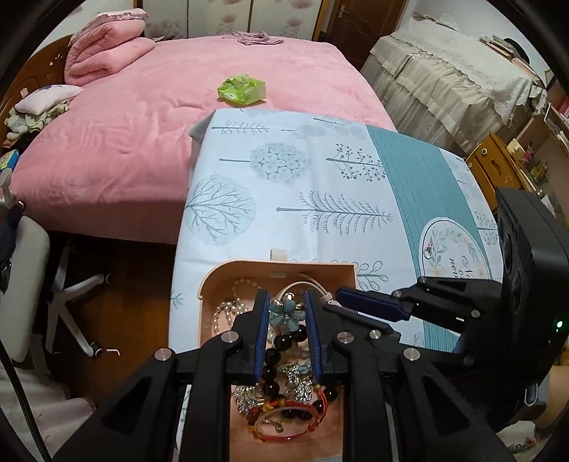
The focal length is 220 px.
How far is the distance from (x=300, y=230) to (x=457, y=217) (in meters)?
0.318

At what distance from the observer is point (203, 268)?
0.215 meters

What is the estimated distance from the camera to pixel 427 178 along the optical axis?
0.347 meters

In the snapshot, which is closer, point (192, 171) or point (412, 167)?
point (412, 167)

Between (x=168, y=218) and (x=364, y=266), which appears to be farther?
(x=168, y=218)

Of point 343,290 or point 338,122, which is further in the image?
point 338,122

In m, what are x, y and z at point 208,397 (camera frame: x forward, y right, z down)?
(0.048, -0.021, 0.045)

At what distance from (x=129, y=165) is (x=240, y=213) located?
1.383ft

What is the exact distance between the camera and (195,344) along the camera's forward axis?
0.180 metres

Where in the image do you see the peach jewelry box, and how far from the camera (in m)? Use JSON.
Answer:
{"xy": [277, 267], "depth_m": 0.185}

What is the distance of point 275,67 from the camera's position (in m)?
0.769

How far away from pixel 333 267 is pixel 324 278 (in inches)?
0.71

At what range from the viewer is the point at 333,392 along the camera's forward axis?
0.543 ft

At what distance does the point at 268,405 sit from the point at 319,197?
24.2cm

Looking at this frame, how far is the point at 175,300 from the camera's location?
196 mm

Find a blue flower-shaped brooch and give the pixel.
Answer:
[285, 315]

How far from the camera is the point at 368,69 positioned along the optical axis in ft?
5.089

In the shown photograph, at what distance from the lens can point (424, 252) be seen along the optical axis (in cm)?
26.6

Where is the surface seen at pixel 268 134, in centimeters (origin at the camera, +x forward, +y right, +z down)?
(32.6, -2.4, -17.4)
